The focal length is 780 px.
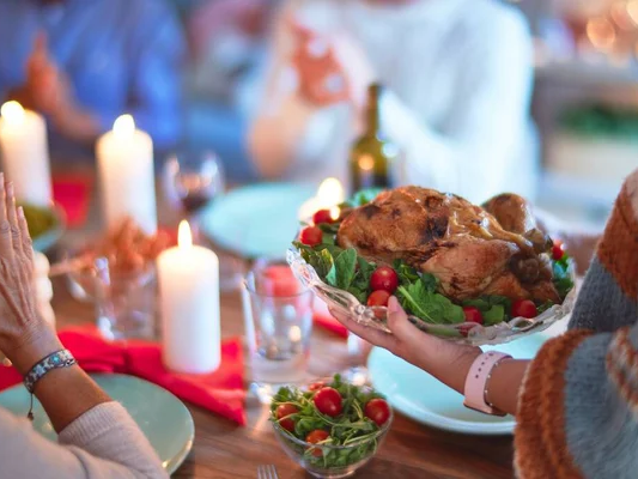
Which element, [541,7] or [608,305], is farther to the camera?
[541,7]

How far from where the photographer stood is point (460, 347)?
0.86m

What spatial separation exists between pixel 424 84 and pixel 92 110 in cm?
148

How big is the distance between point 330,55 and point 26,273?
1.22m

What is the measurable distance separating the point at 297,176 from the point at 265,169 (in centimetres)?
11

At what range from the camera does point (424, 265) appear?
0.92m

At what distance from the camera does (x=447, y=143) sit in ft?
7.11

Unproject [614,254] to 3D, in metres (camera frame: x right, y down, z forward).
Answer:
(0.31, 0.02, 0.80)

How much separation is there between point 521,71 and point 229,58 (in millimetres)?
1837

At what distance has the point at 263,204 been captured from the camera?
173 centimetres

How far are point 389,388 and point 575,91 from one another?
271 cm

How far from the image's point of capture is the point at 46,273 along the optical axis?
1264 mm

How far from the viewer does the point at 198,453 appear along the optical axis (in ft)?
3.20

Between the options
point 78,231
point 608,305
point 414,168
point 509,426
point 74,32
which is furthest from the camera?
point 74,32

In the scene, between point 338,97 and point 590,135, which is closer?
point 338,97

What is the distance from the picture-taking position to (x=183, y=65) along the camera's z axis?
3.75m

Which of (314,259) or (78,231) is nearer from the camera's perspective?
(314,259)

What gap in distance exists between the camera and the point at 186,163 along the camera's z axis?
1.58 meters

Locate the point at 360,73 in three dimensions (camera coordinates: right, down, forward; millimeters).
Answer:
(110, -436, 2039)

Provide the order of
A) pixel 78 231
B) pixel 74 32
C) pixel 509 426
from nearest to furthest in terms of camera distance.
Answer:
pixel 509 426 < pixel 78 231 < pixel 74 32

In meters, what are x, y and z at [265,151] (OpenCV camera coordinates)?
(-0.16, -0.27, 2.35)

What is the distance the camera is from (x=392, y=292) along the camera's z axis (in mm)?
904

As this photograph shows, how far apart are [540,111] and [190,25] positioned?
172 cm
